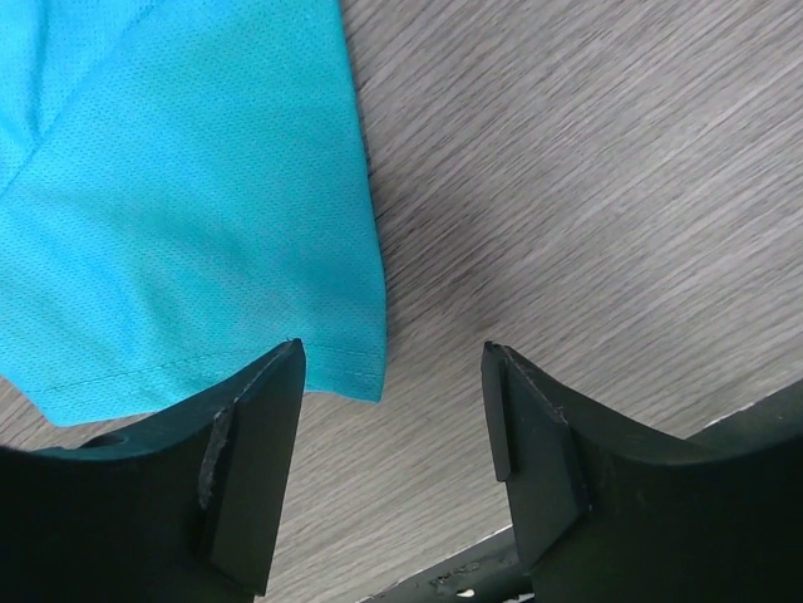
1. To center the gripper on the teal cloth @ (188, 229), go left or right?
left
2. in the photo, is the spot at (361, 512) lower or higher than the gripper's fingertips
lower
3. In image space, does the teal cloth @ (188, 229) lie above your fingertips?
yes
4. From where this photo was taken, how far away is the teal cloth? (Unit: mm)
~160mm
